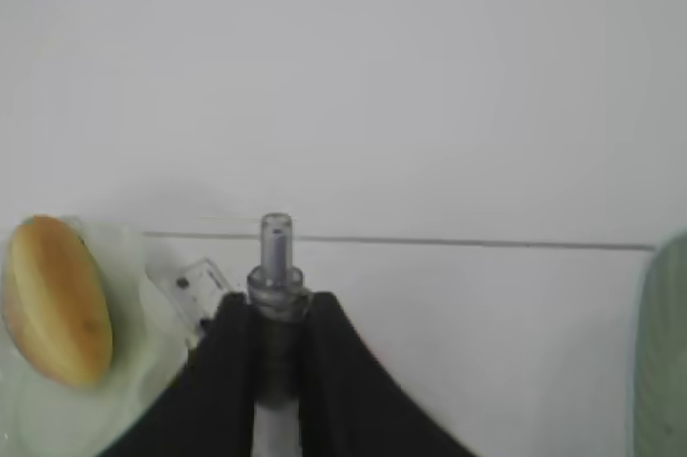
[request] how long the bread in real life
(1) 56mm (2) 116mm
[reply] 2
